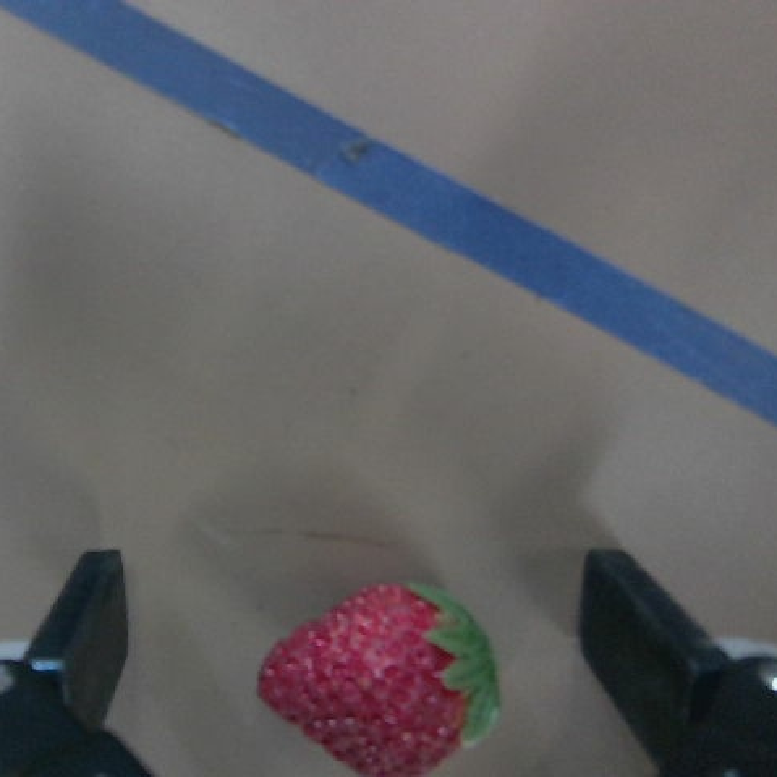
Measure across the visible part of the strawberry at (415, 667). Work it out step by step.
Actual size ~ 3.5 cm
Edge pixels: (306, 734), (479, 628)
Size in pixels = sqrt((479 - 306)**2 + (734 - 628)**2) = 203 px
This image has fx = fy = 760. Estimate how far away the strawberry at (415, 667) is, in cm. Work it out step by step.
Distance from the camera = focal length * actual size / size in pixels = 760 * 3.5 / 203 = 13.1 cm
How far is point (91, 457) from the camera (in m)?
0.142
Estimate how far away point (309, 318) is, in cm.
13.0
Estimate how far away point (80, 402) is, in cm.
13.9
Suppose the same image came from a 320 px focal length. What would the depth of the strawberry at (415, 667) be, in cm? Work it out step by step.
Distance from the camera = focal length * actual size / size in pixels = 320 * 3.5 / 203 = 5.5 cm
